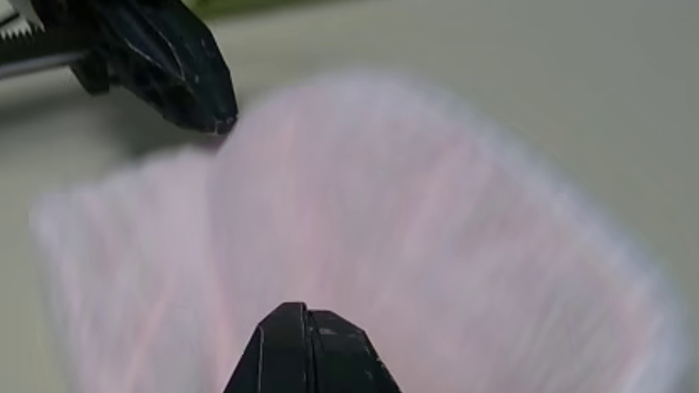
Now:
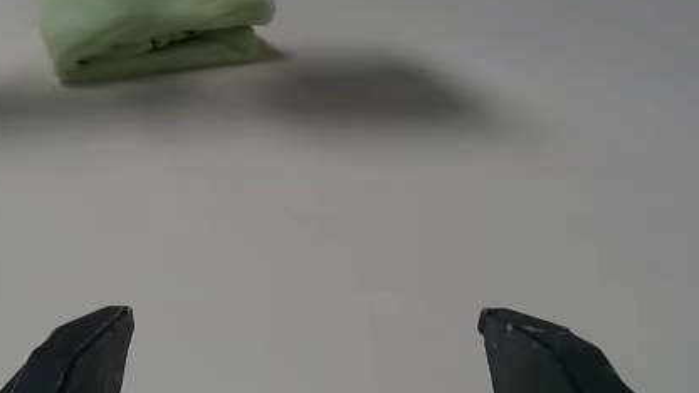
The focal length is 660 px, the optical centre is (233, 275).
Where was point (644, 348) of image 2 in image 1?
out of view
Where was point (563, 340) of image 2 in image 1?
on the gripper
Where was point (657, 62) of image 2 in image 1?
out of view
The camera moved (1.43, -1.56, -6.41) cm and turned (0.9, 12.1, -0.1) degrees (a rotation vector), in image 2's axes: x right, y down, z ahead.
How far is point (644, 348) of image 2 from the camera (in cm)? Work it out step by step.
Same point in image 1: out of view, so can't triangulate
Estimated depth ~ 27.8 cm
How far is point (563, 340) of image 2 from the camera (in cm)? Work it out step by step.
Same point in image 1: it moves with the camera, so can't triangulate
Estimated depth ~ 10.1 cm
